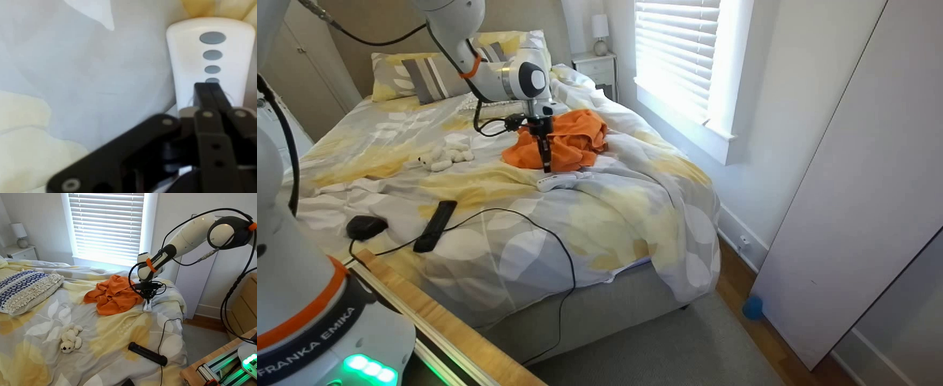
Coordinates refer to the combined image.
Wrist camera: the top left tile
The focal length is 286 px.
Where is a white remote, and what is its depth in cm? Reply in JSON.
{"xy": [185, 51], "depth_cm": 19.0}
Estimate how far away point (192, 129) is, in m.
0.123
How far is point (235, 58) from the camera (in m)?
0.187
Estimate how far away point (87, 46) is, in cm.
22.4
